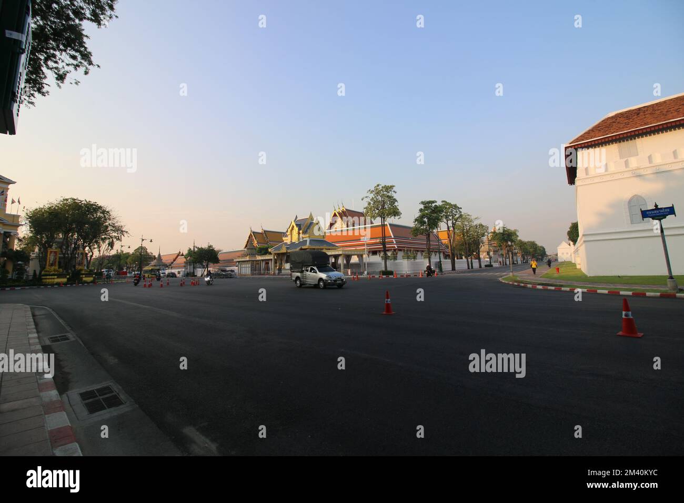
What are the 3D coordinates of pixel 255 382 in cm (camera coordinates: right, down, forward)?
(-126, 190, 422)

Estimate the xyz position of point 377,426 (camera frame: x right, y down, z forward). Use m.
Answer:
(0.36, 1.76, 2.91)

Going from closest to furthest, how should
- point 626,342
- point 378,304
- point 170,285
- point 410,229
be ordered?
point 626,342 < point 378,304 < point 170,285 < point 410,229

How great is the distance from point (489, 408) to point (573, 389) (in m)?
1.34

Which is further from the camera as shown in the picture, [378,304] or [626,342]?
[378,304]

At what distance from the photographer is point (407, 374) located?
4.30 meters

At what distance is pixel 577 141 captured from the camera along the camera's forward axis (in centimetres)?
2211

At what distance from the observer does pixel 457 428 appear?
111 inches

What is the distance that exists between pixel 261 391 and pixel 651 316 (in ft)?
33.8

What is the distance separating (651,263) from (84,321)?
3086cm

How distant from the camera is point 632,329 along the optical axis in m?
6.00

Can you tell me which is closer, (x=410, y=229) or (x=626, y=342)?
(x=626, y=342)

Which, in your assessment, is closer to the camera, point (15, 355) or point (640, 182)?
point (15, 355)

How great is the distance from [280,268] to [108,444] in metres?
53.2

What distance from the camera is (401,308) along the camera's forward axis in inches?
425

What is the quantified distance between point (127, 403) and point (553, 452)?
15.8 ft

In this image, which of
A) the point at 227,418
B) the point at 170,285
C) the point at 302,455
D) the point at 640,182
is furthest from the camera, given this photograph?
the point at 170,285

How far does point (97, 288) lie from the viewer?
2988 centimetres

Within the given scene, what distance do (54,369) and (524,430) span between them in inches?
293

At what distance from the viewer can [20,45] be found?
8.57 feet

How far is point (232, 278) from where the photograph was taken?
5619 cm

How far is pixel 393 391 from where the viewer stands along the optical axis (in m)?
3.75

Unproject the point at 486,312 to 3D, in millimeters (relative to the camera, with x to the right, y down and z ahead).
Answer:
(4637, 1961, 9273)
